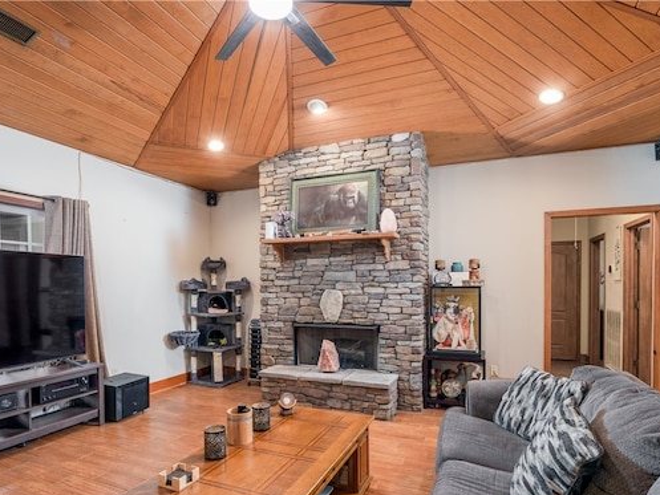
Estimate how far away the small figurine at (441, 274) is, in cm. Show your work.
Opposite edges: (441, 259), (441, 286)
Actual span: about 28.6 cm
Span in pixels = 286 - 259 = 27 px
Focal length: about 390 px
Depth = focal length * actual span / span in pixels = 390 * 28.6 / 27 = 413.1 cm
